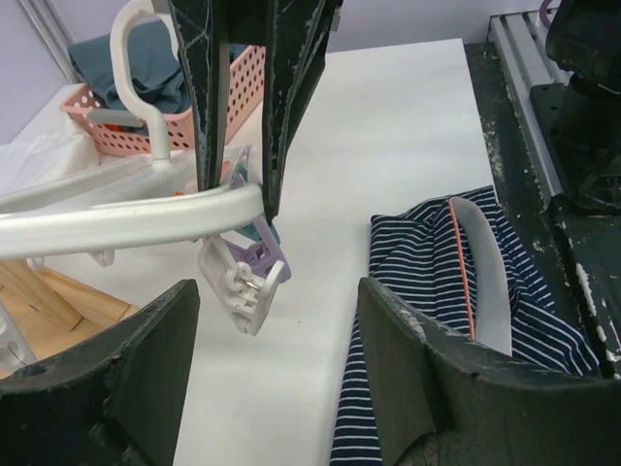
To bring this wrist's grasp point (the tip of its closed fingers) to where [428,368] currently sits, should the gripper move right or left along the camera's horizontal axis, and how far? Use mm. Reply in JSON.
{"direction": "right", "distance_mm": 34}

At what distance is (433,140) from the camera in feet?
1.583

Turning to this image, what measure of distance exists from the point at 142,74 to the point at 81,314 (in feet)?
1.028

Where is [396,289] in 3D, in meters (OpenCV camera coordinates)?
(0.067, 0.045, 0.339)

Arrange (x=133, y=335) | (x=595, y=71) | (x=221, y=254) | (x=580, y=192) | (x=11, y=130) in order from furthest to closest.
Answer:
(x=11, y=130)
(x=580, y=192)
(x=595, y=71)
(x=221, y=254)
(x=133, y=335)

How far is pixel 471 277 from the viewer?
0.342 metres

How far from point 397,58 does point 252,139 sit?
251 mm

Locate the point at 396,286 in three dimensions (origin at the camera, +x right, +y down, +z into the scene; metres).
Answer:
(0.068, 0.043, 0.340)

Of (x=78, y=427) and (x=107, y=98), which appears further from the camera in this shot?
(x=107, y=98)

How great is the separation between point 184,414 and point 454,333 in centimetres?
27.9

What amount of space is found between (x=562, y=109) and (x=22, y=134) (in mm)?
756

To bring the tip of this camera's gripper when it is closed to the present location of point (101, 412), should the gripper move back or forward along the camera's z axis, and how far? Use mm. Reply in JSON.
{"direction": "back", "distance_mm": 82}

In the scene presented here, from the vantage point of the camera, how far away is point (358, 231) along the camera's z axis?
409 millimetres

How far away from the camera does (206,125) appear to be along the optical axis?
0.460 ft

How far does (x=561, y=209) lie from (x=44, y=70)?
82.0 centimetres

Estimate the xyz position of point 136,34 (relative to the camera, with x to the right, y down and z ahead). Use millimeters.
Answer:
(-240, -273, 561)

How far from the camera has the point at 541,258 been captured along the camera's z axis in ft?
1.241

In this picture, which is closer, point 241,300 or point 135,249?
point 241,300

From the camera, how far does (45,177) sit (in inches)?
18.93

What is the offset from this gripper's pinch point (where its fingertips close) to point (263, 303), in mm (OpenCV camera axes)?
(-7, 9, 15)

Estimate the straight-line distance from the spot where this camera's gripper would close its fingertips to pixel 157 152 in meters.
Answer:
0.180

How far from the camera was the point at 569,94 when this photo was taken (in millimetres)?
402

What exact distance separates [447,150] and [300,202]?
17.0 centimetres

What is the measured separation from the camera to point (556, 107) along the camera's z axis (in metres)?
0.466

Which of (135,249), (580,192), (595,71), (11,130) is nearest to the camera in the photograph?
(595,71)

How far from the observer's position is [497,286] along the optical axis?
32.6cm

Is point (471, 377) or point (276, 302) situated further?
point (276, 302)
